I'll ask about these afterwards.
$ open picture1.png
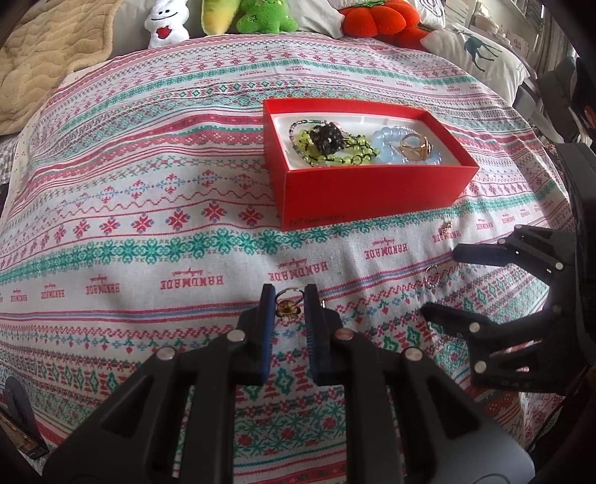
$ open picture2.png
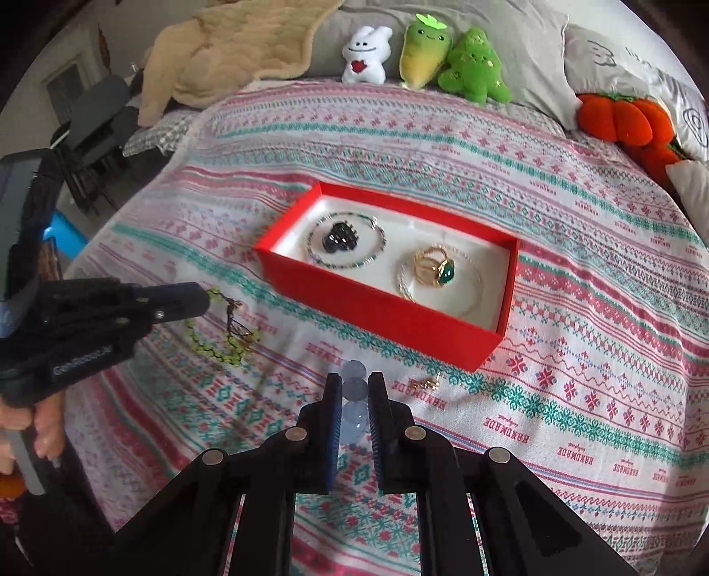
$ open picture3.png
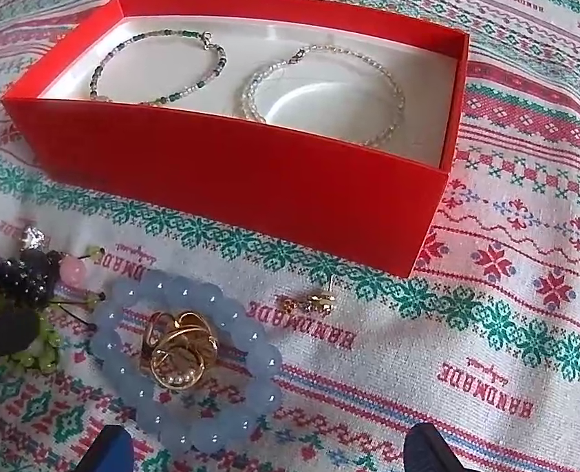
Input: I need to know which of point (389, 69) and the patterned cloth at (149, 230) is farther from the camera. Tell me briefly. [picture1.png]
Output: Farther: point (389, 69)
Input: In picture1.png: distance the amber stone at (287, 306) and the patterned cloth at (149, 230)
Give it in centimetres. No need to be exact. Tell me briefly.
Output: Just about 11 cm.
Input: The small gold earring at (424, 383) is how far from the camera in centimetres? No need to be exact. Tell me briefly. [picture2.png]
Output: About 19 cm.
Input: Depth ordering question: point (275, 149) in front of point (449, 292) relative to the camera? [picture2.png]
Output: no
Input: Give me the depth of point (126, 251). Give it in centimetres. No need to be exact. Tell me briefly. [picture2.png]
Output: 30 cm from the camera.
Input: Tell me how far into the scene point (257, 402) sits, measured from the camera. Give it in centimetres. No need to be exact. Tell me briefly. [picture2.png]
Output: Somewhere near 19 cm.
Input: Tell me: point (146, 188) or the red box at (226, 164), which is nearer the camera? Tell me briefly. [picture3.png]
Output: Going with the red box at (226, 164).
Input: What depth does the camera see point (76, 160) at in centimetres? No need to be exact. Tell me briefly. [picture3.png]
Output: Somewhere near 17 cm.
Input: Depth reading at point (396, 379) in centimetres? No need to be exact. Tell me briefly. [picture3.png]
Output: Around 14 cm.
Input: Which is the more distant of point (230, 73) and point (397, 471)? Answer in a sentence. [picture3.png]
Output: Point (230, 73) is deeper.
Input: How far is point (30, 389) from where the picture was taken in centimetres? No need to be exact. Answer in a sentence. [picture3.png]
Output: It's about 14 cm away.
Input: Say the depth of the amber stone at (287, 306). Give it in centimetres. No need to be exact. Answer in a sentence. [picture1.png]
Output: I'd say 13 cm.
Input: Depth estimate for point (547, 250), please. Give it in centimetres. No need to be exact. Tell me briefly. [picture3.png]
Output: 16 cm, roughly.
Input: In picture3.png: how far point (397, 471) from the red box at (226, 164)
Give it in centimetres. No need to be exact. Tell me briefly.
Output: Around 12 cm.
